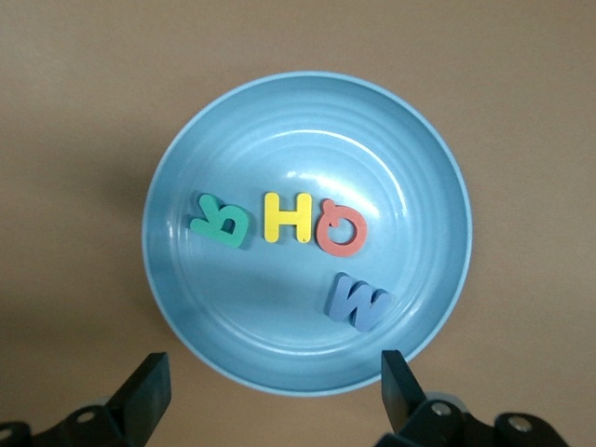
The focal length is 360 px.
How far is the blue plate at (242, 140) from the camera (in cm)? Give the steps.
Real size ≈ 19.6 cm
Edge pixels: (165, 319), (447, 148)
Size in pixels = √((447 - 165)² + (319 - 148)²) = 330 px
Distance = focal length × real size / size in pixels = 360 × 19.6 / 330 = 21.4 cm
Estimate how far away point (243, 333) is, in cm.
23.7
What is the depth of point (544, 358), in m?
0.26
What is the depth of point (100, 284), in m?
0.24
